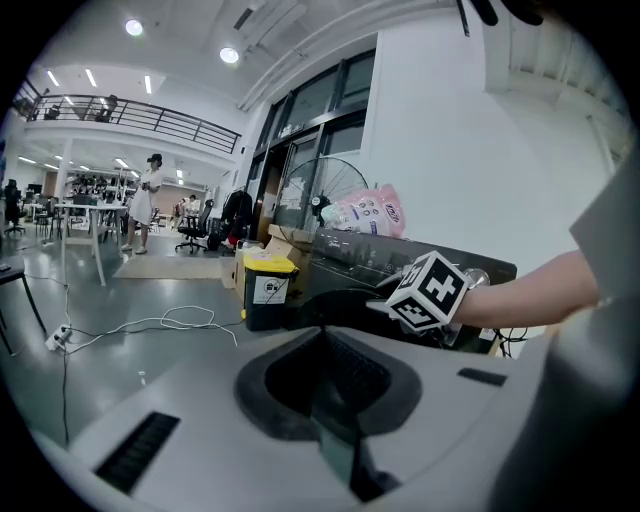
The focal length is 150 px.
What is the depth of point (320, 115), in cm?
202.3
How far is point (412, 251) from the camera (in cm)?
32.1
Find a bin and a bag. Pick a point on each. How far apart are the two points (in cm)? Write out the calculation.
Bin: pixel (265, 291), depth ~ 101.4 cm
Bag: pixel (368, 212), depth ~ 46.2 cm
Gap in the image plane ~ 67.1 cm
Depth gap = 101.4 - 46.2 = 55.2 cm
Distance = sqrt(gap in the image plane**2 + depth gap**2) = sqrt(67.1**2 + 55.2**2) = 86.9 cm
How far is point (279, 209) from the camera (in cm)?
263.1
